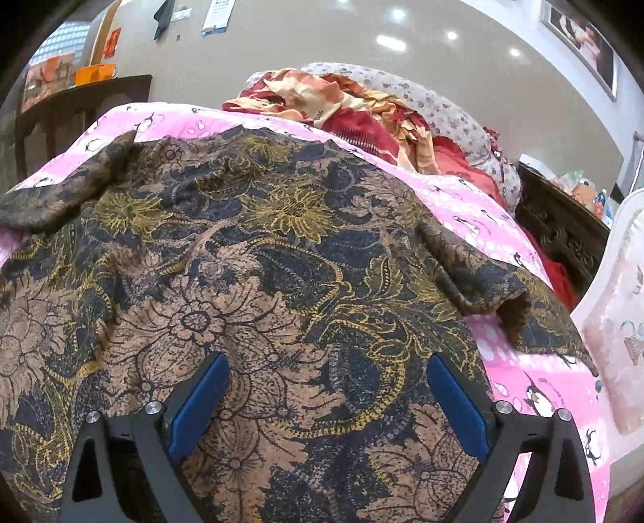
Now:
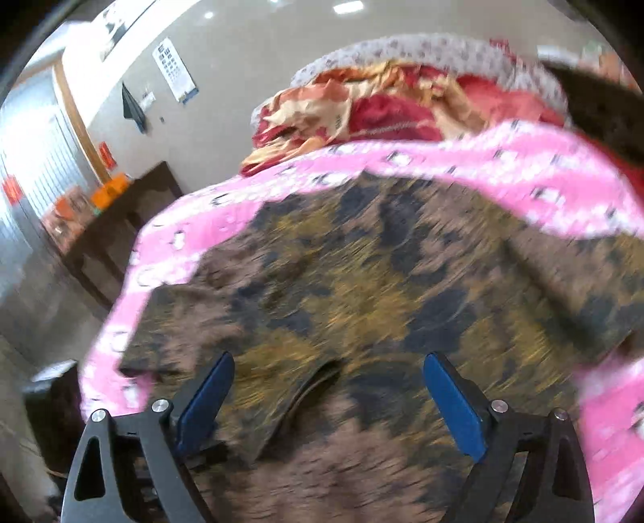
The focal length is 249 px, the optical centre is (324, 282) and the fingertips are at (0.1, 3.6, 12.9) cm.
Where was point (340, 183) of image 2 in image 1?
[306, 140]
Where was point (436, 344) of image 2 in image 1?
[347, 257]
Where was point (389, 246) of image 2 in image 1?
[328, 187]
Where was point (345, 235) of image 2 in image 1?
[296, 168]
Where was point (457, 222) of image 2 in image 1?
[388, 197]
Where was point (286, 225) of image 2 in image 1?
[252, 141]
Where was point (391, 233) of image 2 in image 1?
[333, 181]
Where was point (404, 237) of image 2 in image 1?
[342, 187]
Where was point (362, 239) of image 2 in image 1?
[309, 175]
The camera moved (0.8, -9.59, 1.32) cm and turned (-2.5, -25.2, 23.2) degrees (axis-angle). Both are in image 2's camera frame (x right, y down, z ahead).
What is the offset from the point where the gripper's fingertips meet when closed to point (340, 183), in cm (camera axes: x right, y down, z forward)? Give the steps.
In image 1: (306, 140)
Lens distortion: too large to triangulate
Depth by eye ≈ 31.3 cm
Right of the camera ≈ 2.1 cm
Down from the camera ≈ -13.2 cm
From the fingertips = (right, down, depth) - fingertips = (2.1, -13.2, 31.3) - (0.1, 3.6, 12.9) = (2.0, -16.8, 18.4) cm
Would closing now pinch that exact spot? no
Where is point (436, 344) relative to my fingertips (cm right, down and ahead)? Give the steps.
In image 1: (347, 257)
Lens distortion: small
With the camera's turn undone = (347, 257) rotated by (2.5, 25.2, -23.2) degrees = (451, 209)
Parallax in y = 209 - 344 = -135 px
Pixels from centre = 209 - 282 = -73 px
Depth = (focal length × move down - pixels from centre × move ahead) / parallax = (249 × (-9.59) - (-73) × 1.32) / (-135) = (-2387.91 - (-96.36)) / (-135) = -2291.55 / (-135) = 17.0 cm
Right of the camera ≈ 8.5 cm
Down from the camera ≈ 4.7 cm
From the fingertips = (right, down, depth) - fingertips = (8.5, 4.7, 17.0) - (0.1, 3.6, 12.9) = (8.4, 1.1, 4.1) cm
Would closing now pinch that exact spot? no
